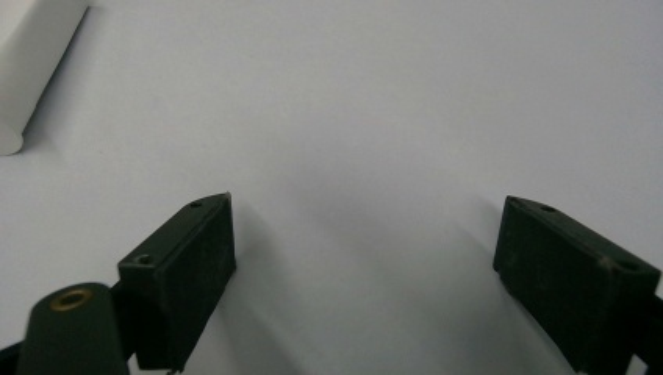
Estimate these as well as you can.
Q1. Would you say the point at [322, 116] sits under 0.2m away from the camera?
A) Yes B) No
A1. A) Yes

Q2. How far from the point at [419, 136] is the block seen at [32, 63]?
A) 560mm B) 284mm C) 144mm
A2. C) 144mm

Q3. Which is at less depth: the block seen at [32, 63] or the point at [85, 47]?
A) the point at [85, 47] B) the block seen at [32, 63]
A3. B) the block seen at [32, 63]

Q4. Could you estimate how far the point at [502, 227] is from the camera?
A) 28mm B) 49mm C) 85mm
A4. C) 85mm

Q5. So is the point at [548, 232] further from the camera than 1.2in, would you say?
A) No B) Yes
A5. B) Yes

